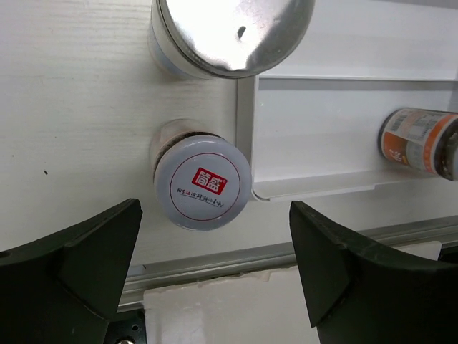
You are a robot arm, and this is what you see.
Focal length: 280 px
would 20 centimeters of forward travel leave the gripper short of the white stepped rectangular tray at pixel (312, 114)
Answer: No
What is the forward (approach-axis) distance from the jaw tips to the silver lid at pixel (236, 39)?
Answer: About 1.9 centimeters
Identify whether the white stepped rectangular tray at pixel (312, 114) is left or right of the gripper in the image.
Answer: Right
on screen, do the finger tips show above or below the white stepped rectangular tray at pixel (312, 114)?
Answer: Below
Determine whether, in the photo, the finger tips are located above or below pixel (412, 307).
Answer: Above
